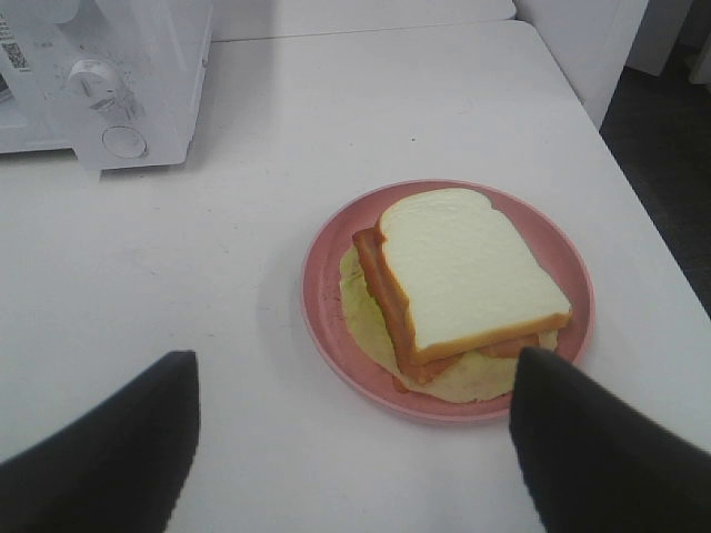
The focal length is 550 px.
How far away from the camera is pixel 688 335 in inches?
15.65

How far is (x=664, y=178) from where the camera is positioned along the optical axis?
1.454 metres

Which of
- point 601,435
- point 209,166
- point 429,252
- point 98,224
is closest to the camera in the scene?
point 601,435

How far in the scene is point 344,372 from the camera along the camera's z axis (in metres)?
0.373

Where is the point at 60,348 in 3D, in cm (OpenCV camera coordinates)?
(-21.5, 7.5, 40.9)

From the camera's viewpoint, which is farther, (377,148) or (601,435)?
(377,148)

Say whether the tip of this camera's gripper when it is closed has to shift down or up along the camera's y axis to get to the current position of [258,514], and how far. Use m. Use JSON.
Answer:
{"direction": "down", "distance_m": 0.127}

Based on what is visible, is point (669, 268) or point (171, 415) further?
point (669, 268)

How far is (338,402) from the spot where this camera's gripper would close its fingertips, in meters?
0.263

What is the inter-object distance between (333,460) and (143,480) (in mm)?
275

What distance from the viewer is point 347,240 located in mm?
442

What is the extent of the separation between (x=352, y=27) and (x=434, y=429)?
0.525 metres

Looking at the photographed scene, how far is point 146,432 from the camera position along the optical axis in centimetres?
9.1

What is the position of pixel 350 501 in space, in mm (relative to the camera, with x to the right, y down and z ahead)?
(-3, 152, 332)

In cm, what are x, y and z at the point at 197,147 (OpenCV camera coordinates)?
(-15.8, -9.8, 55.6)

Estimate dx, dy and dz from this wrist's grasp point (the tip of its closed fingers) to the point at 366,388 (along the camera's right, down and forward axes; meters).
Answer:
(0.007, 0.062, 0.243)

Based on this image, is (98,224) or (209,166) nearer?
(98,224)

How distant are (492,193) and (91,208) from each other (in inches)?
13.90

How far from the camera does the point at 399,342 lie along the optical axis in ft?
1.181

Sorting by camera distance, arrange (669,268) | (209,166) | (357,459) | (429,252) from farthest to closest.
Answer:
(209,166)
(669,268)
(429,252)
(357,459)

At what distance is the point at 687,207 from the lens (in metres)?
1.385

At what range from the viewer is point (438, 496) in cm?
33.2

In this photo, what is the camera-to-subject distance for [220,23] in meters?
0.719

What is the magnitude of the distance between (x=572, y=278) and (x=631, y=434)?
34.0 centimetres

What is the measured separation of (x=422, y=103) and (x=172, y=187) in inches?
10.65

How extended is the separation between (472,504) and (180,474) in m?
0.266

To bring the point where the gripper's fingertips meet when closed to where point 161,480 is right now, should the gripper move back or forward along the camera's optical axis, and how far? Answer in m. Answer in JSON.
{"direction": "back", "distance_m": 0.022}
